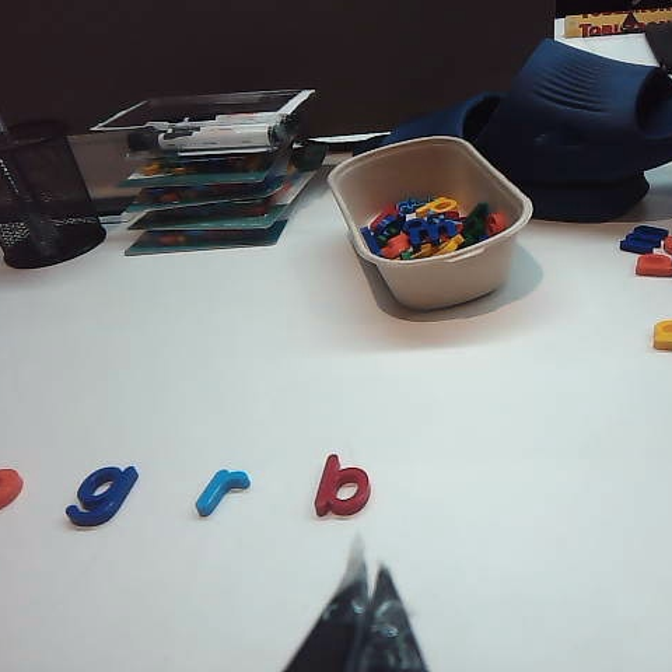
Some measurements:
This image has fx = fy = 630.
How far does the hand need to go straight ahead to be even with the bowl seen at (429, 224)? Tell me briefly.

14.7 inches from the fingertips.

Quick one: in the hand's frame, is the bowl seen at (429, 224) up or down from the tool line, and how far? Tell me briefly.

You'd move 3.6 inches down.

